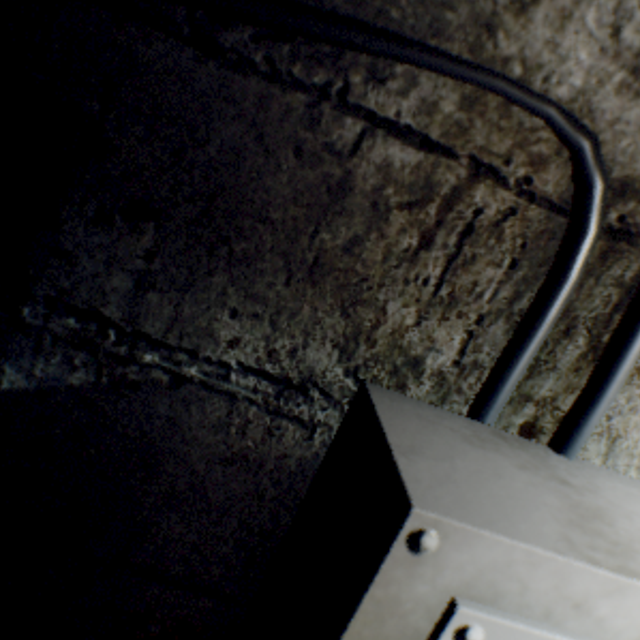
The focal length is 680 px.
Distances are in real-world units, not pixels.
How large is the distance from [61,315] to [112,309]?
61 mm

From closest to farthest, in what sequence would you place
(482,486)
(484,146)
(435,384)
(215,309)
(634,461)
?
(482,486)
(484,146)
(215,309)
(435,384)
(634,461)

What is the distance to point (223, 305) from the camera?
2.68ft

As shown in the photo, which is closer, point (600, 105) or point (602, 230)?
point (600, 105)

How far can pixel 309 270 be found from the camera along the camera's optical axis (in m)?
0.81

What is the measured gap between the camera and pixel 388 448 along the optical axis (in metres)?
0.69

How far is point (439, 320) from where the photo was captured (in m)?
0.86

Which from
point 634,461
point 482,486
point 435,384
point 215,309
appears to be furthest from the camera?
point 634,461

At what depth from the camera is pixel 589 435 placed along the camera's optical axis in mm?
878

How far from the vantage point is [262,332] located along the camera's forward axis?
2.74 ft

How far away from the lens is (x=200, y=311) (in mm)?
816

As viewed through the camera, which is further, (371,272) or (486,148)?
(371,272)

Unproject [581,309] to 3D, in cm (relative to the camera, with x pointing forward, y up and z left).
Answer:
(87, 2, -32)

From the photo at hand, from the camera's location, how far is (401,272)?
828mm

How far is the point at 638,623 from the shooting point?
2.26ft

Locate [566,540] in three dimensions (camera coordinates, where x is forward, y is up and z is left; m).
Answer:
(0.68, -0.21, -0.23)

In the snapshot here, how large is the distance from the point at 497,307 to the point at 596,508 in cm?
25

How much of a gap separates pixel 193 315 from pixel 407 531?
0.36m

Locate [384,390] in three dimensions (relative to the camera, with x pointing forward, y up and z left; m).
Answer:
(0.82, -0.08, -0.07)

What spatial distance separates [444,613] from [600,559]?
6.2 inches

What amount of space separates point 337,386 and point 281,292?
0.15 m

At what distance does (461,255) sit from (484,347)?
130 millimetres

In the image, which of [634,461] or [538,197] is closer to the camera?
[538,197]
